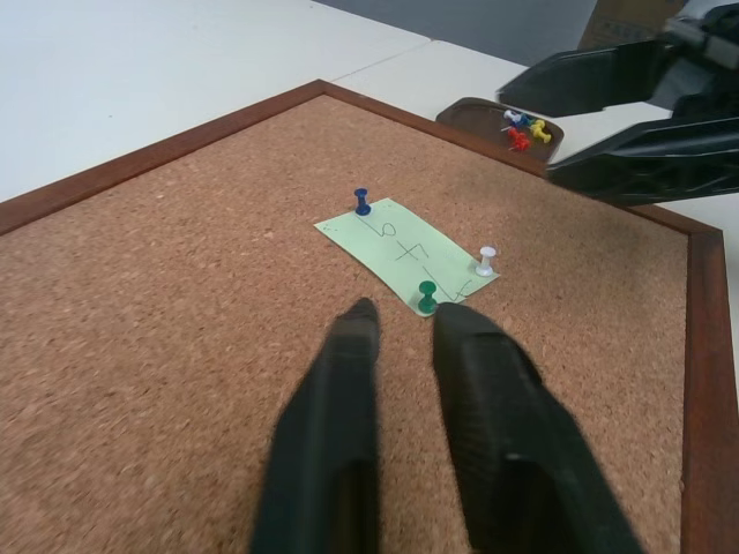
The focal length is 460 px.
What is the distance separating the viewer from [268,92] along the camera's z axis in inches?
13.52

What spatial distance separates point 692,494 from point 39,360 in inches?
8.22

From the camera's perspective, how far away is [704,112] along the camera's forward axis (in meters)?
0.17

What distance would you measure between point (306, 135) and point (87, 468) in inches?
8.57

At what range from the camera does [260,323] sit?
0.17 meters

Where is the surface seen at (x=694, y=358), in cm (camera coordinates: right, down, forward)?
(13.4, 3.2, 18.5)

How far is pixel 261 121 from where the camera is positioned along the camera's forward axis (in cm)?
28.7

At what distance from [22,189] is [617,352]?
27.6 cm

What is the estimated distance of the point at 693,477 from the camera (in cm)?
14.5

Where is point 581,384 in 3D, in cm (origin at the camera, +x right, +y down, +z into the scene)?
(7.9, 3.9, 16.7)

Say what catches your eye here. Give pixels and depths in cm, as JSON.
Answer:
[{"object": "green pin", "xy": [425, 297], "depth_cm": 17.9}]

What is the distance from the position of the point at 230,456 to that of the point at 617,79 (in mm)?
225

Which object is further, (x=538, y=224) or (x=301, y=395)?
(x=538, y=224)

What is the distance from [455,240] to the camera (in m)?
0.22

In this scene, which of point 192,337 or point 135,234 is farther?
point 135,234

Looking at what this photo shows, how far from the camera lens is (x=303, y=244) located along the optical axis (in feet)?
0.67

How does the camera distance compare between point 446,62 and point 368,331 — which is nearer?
point 368,331

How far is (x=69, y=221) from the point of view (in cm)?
19.1
